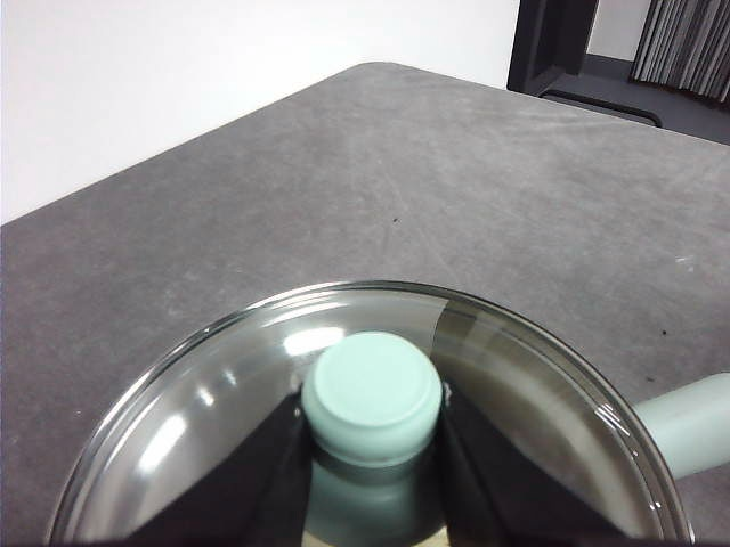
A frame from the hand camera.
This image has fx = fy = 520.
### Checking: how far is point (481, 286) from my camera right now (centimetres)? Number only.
42.8

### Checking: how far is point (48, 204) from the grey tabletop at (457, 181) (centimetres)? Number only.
41.3

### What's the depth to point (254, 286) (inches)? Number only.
16.6

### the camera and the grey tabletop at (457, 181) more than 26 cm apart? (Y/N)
Y.

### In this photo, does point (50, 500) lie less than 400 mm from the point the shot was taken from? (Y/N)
Y.

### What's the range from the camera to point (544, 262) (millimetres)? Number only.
453

